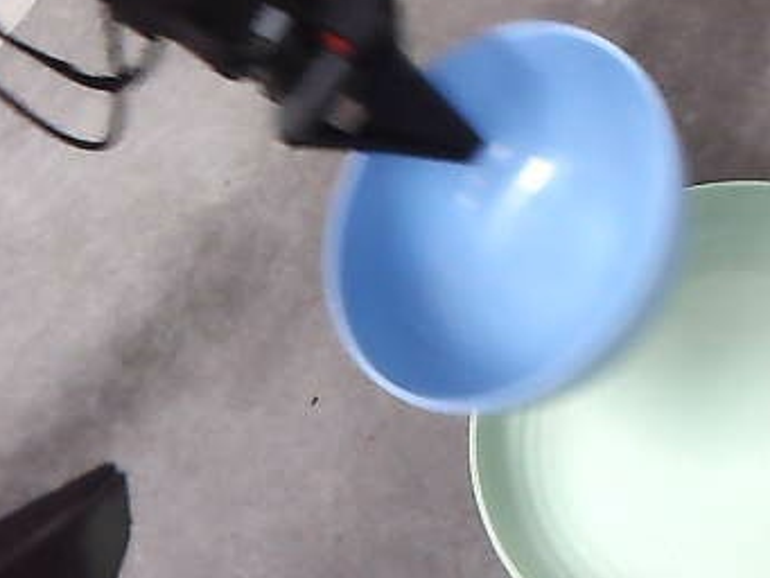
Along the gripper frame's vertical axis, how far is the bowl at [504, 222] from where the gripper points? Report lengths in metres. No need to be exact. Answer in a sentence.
For the arm to point straight at the bowl at [504, 222], its up/down shift in gripper coordinates is 0.06m down.

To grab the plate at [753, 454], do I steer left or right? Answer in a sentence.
Relative to the end effector, the plate at [753, 454] falls on the right.

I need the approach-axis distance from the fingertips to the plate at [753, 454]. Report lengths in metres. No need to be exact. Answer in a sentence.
The remaining forward travel before the fingers are even with the plate at [753, 454] is 0.24m.

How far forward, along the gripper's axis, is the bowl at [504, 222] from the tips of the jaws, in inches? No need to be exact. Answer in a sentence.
The forward offset of the bowl at [504, 222] from the gripper's fingertips along the gripper's axis is 11in.

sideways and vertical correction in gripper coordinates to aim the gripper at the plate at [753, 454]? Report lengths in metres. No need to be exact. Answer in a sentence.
To line the gripper up with the plate at [753, 454] in its own frame, it should move 0.10m right and 0.14m down.

